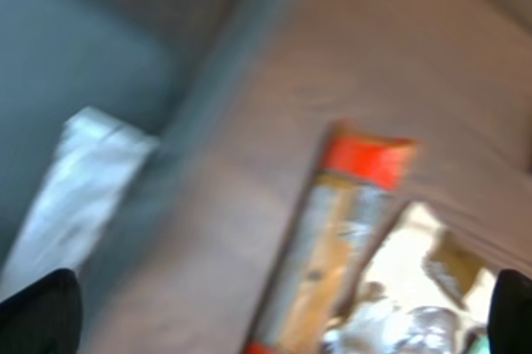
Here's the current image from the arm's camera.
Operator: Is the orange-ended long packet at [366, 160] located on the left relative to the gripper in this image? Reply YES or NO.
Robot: NO
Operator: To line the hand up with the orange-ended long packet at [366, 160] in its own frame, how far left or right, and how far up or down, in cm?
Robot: 8.9 centimeters right, then 17.0 centimeters down
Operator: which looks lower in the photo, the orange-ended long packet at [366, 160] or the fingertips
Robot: the fingertips
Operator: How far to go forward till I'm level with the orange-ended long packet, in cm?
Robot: about 34.8 centimeters
